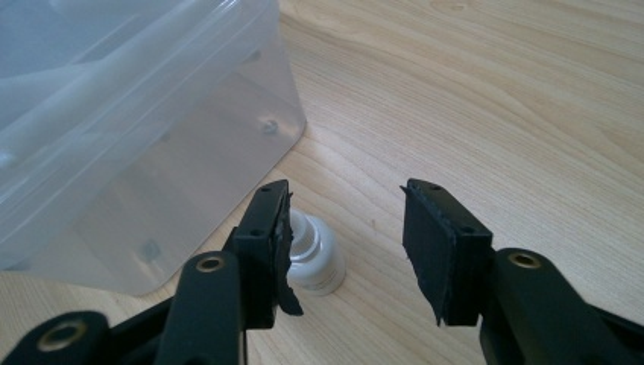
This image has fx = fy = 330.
Would you say the small white bottle at (316, 254) is behind the spot at pixel (567, 128), depth-wise, from the camera's view?
A. Yes
B. No
B. No

Is the spot at pixel (368, 193) less than 40 centimetres away from where the picture was taken?
A. No
B. Yes
B. Yes

Can you tell if the spot at pixel (494, 98) is closer to the camera than the spot at pixel (170, 143)?
A. Yes
B. No
B. No

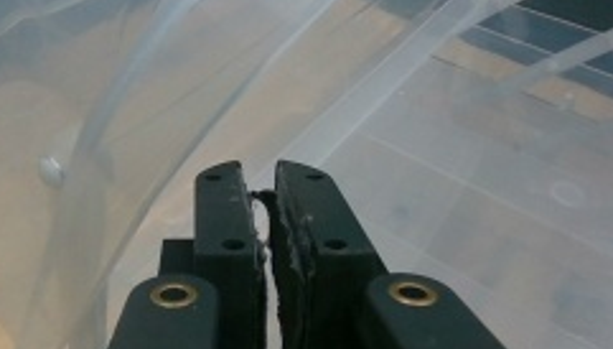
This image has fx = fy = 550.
Would you say the spot at pixel (446, 227) is behind the spot at pixel (247, 347), depth-wise, from the camera's view?
A. Yes
B. No
A. Yes

Is the spot at pixel (352, 337) less than 3.5 centimetres away from where the picture was taken?
A. Yes
B. No
B. No

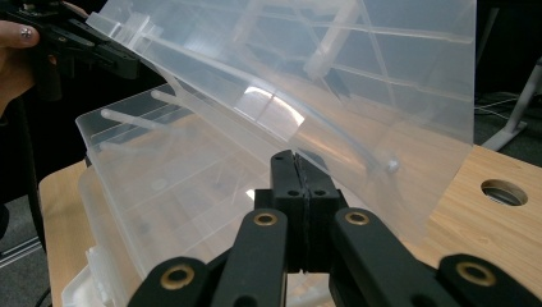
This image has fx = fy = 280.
Would you say the spot at pixel (37, 282) is behind the table at (460, 211), depth-wise, from the camera's view?
A. No
B. Yes
B. Yes

Is the spot at pixel (33, 278) less than 60 centimetres away from where the picture was taken?
A. Yes
B. No
B. No

